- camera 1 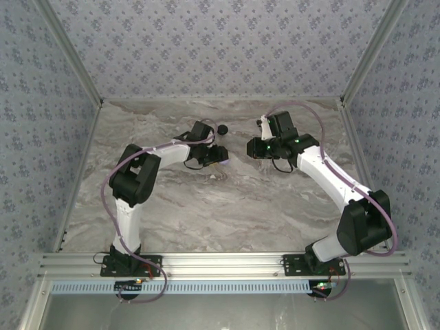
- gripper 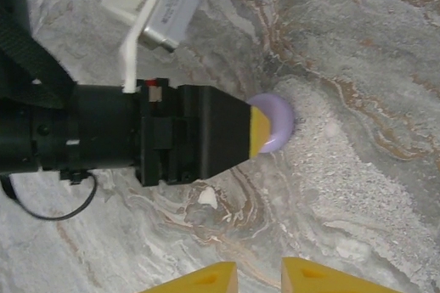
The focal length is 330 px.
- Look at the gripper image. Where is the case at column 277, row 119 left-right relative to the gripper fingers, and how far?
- Right by 0.7 in
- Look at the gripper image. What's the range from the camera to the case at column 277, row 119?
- ~10.4 in
